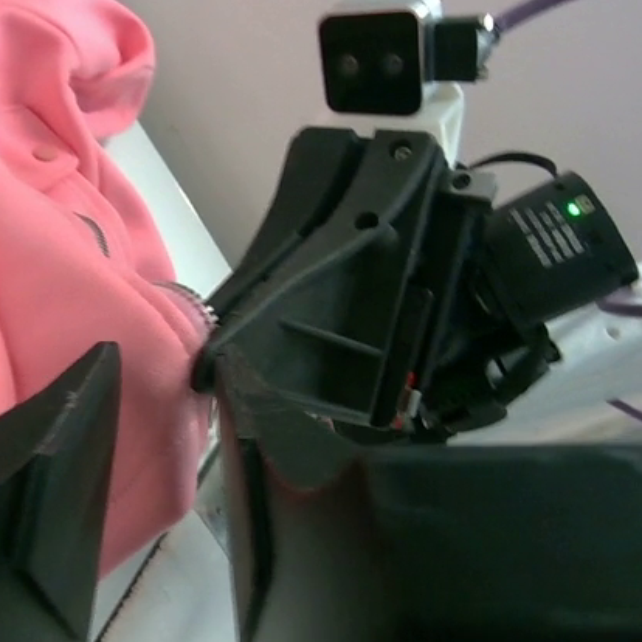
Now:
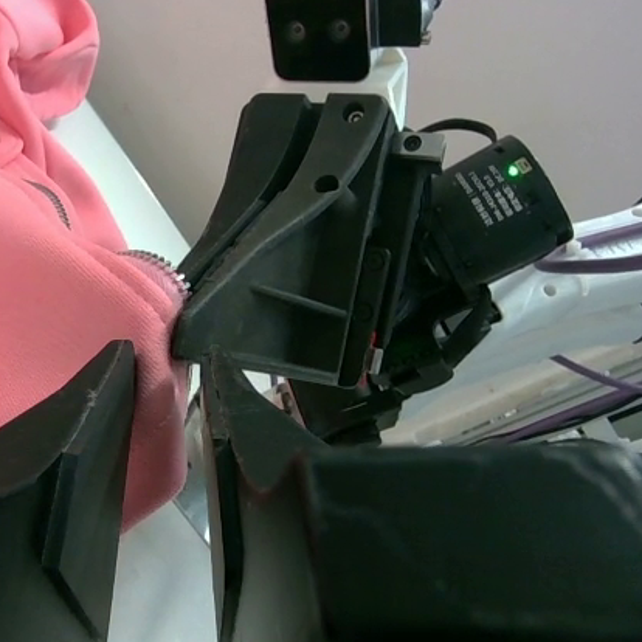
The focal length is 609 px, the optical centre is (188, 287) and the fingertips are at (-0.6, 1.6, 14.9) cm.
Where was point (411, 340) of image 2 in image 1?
[460, 379]
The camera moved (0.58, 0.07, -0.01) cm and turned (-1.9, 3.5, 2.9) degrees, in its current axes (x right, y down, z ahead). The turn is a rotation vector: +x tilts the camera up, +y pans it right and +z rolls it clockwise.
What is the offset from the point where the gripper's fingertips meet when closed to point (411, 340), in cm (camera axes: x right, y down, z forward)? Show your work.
In image 1: (460, 379)
Lens distortion: small
Corrected for the turn = (460, 379) rotated by (1.9, -3.5, -2.9) degrees = (419, 344)
Shift in x = 419 - 411 = 8 px, too small to triangulate
Depth ≈ 33.0 cm
Right of the camera = (x - centre x) * depth / focal length = (411 - 188) * 33.0 / 609 = 12.1 cm
Down from the camera = (y - centre y) * depth / focal length = (340 - 287) * 33.0 / 609 = 2.9 cm
Offset = (right, down, depth) - fingertips = (12.1, 2.9, 33.0) - (-0.6, 1.6, 14.9) = (12.7, 1.3, 18.1) cm
Between the fingers? no
